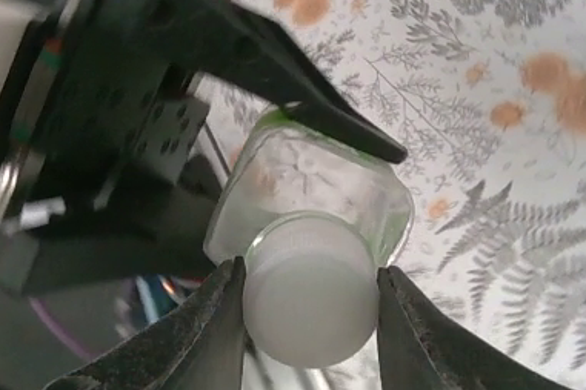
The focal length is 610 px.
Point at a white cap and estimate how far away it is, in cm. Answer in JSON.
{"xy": [311, 287], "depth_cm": 13.7}
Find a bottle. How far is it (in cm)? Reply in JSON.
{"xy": [314, 214], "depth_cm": 15.1}
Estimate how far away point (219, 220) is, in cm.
19.4
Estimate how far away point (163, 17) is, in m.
0.16
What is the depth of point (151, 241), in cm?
19.7
